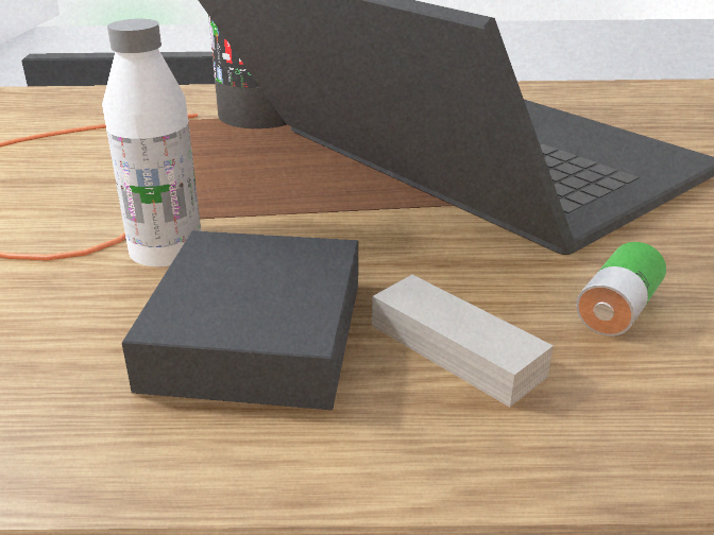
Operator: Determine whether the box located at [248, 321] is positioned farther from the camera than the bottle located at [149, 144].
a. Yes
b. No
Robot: b
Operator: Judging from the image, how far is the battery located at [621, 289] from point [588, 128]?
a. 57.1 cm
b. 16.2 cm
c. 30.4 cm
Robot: c
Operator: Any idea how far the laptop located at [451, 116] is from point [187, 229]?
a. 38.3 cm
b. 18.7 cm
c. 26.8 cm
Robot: b
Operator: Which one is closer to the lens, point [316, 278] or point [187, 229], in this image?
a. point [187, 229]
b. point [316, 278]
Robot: b
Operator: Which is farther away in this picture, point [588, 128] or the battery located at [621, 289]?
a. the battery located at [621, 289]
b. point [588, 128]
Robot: b
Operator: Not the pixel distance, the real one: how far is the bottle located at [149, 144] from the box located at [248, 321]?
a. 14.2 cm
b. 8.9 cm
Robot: a
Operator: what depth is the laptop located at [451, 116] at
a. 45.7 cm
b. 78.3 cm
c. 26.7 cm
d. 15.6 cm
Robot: a
